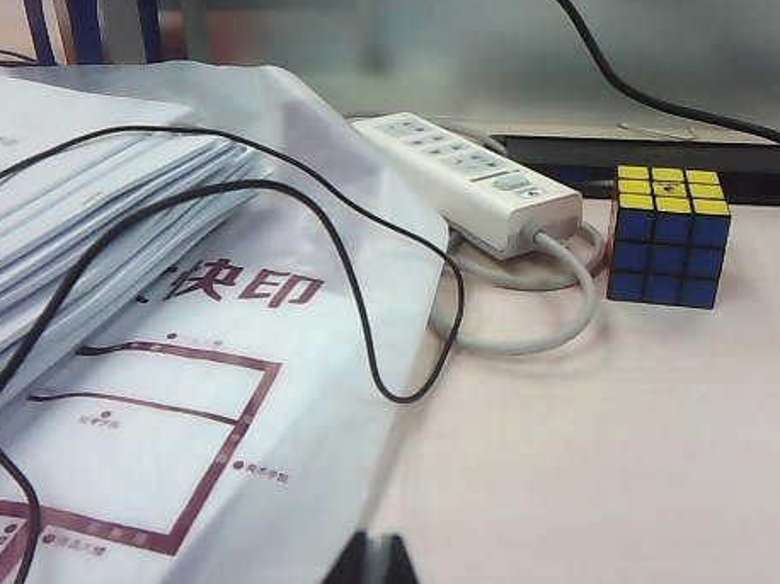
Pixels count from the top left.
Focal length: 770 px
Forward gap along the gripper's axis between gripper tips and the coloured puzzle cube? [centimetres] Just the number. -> 29.2
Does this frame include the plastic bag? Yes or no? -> yes
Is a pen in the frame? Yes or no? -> no
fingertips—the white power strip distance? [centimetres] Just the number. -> 38.1
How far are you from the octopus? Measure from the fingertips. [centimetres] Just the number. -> octopus not visible
